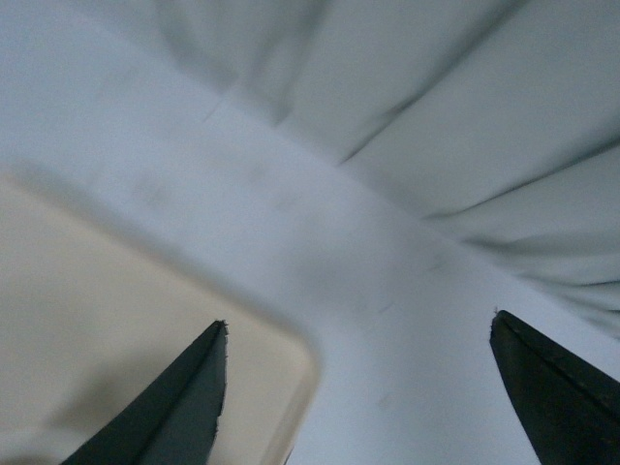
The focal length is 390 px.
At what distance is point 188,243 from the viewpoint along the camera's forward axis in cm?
26.8

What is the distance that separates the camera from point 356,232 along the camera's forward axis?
0.953 ft

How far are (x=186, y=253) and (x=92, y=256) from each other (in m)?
0.06

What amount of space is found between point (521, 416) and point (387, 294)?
0.20 m

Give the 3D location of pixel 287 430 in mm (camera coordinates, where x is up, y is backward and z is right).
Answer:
(-128, -254, -15)

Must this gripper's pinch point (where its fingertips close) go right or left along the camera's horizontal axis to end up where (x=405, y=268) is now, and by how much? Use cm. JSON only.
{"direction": "right", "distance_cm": 6.4}

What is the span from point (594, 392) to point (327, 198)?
231 millimetres

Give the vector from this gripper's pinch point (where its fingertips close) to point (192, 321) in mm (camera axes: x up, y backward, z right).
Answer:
(-34, -159, -87)

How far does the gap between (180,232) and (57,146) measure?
9.9 centimetres

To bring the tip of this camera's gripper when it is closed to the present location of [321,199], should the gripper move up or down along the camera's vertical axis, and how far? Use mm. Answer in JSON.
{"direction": "up", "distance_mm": 51}

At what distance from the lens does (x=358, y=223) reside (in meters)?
0.29

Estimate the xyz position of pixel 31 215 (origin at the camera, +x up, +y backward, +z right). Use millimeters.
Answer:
(14, -247, -181)

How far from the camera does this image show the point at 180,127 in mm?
275

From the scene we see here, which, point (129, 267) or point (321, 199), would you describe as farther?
point (321, 199)

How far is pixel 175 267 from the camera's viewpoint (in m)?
0.26

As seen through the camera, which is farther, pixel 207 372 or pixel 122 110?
pixel 122 110

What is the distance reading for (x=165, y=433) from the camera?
0.07m

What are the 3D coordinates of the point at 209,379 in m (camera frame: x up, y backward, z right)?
(-0.032, -0.087, -0.023)

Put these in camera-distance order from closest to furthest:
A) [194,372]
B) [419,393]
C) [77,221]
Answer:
[194,372] → [77,221] → [419,393]

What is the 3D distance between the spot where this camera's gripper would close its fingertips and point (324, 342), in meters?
0.18

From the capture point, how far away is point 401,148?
11.56 inches

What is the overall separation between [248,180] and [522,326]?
0.727 feet

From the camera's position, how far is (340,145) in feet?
0.95

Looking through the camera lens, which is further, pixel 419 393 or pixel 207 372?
pixel 419 393

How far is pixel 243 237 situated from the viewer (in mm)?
275

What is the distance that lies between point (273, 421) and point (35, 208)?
0.21m

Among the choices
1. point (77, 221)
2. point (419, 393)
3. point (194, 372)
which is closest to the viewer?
point (194, 372)
